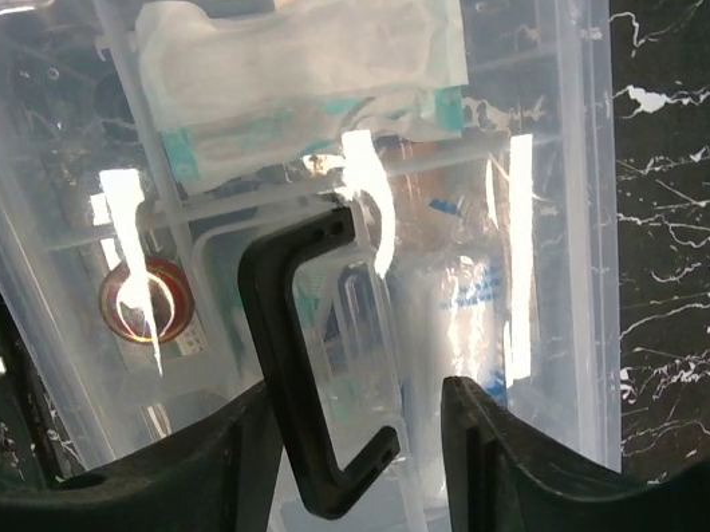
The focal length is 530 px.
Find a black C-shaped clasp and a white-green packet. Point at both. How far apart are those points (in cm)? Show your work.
Black C-shaped clasp: at (299, 361), depth ≈ 12.9 cm
White-green packet: at (299, 59), depth ≈ 13.9 cm
Gap in the image plane ≈ 7.9 cm
Depth gap = 13.9 - 12.9 = 1.0 cm
Total distance = √(gap in the image plane² + depth gap²) = √(7.9² + 1.0²) = 8.0 cm
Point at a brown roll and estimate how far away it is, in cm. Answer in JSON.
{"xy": [144, 300], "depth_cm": 13.9}
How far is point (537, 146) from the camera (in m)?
0.154
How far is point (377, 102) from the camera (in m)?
0.146
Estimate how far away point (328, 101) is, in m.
0.144
